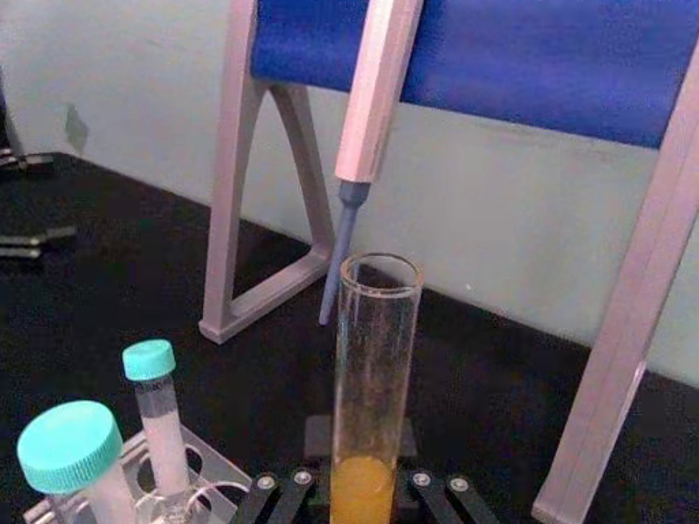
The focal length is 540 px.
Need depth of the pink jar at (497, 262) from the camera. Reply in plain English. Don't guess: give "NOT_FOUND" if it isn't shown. NOT_FOUND
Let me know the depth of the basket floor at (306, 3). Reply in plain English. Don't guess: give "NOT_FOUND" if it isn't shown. NOT_FOUND
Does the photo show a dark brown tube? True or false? false
